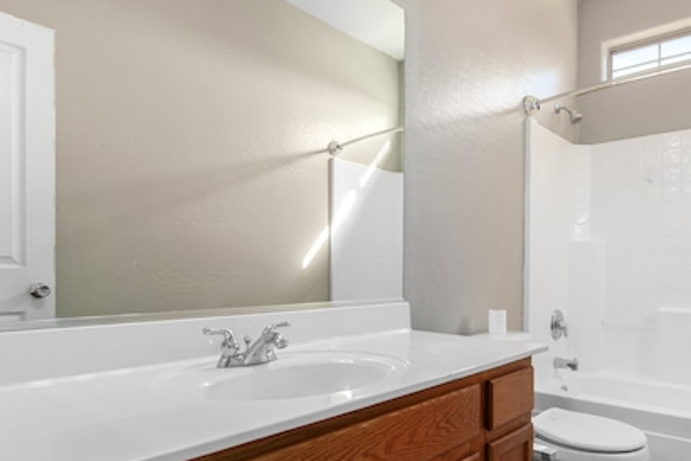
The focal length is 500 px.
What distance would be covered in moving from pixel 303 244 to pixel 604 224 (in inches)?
90.8

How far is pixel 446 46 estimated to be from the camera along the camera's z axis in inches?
80.3

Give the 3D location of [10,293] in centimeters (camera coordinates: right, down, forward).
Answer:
(-64, 13, 104)

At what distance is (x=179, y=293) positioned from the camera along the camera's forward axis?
126 cm

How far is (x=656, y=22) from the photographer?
287 cm

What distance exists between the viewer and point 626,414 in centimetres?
208

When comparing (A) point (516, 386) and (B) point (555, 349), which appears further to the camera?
(B) point (555, 349)

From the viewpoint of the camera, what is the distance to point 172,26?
4.21 feet

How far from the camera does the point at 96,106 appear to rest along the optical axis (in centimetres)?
116

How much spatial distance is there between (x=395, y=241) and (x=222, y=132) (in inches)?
29.3

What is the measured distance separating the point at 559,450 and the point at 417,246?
3.01 ft

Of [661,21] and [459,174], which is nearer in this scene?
[459,174]

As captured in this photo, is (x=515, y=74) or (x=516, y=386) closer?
(x=516, y=386)

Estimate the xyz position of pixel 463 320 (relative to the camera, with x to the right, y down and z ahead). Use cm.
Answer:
(51, 39, 207)

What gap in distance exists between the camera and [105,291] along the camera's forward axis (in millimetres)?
1152

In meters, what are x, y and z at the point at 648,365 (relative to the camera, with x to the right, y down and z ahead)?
(1.78, 0.79, 2.72)

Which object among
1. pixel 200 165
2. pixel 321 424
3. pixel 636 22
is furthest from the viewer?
pixel 636 22

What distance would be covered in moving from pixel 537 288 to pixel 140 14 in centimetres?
212

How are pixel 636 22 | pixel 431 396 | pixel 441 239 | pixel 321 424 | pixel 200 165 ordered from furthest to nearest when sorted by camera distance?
pixel 636 22, pixel 441 239, pixel 200 165, pixel 431 396, pixel 321 424

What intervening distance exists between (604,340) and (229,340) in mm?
2573

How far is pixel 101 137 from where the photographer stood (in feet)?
3.80

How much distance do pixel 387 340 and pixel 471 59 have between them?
1.29 m

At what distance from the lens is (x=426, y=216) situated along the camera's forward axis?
1927mm
